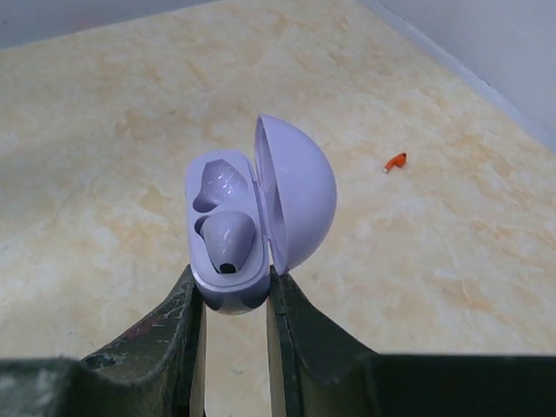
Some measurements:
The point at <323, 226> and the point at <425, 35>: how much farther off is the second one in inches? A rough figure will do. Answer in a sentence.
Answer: With the point at <323, 226> set to zero depth, the point at <425, 35> sits at 23 inches.
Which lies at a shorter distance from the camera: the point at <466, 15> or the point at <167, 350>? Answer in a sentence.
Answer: Looking at the point at <466, 15> and the point at <167, 350>, what sits nearer the lens is the point at <167, 350>.
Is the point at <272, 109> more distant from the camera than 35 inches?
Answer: no
